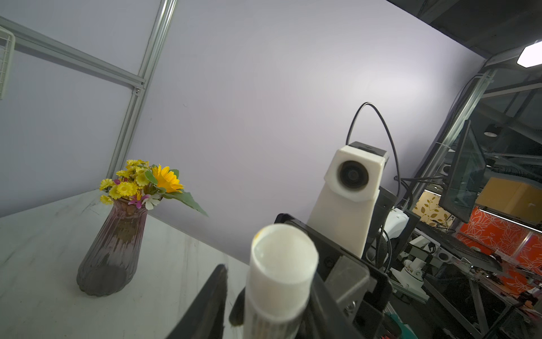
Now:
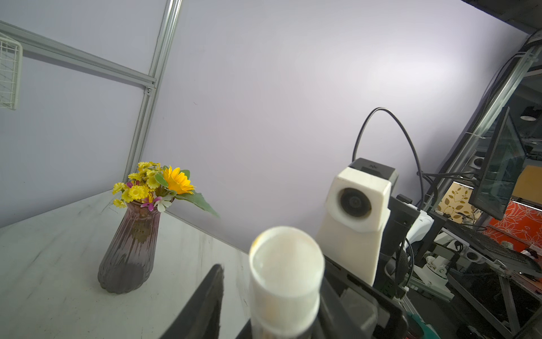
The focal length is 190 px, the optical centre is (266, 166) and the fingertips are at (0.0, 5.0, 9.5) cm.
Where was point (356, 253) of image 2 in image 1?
[349, 226]
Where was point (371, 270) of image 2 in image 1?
[361, 243]
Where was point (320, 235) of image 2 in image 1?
[315, 214]
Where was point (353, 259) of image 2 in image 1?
[345, 233]
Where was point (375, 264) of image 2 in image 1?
[365, 237]
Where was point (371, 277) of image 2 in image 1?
[360, 250]
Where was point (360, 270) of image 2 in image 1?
[350, 244]
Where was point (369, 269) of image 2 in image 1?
[359, 242]
